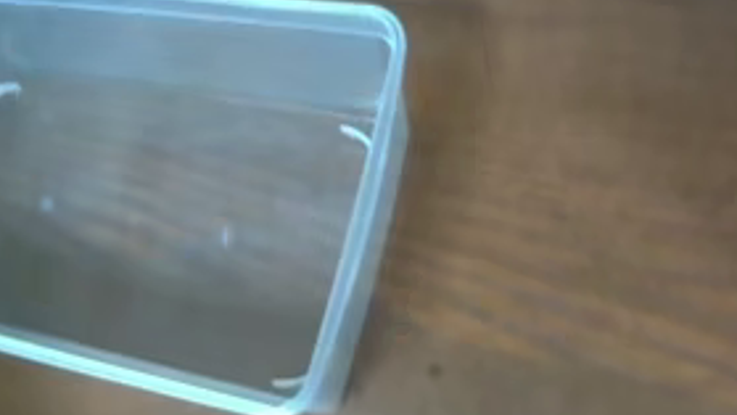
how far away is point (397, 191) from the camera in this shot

about 463 mm

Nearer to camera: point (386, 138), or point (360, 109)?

point (386, 138)

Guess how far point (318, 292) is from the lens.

about 453 mm

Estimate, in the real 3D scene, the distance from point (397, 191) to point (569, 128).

about 89 mm

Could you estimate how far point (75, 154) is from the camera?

about 507 mm

